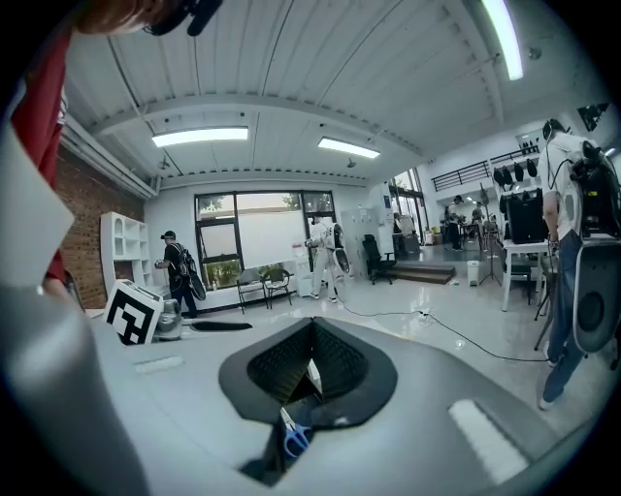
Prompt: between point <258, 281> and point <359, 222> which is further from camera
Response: point <359, 222>

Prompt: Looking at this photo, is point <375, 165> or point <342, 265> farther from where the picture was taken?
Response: point <375, 165>

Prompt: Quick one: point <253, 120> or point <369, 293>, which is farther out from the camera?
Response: point <369, 293>

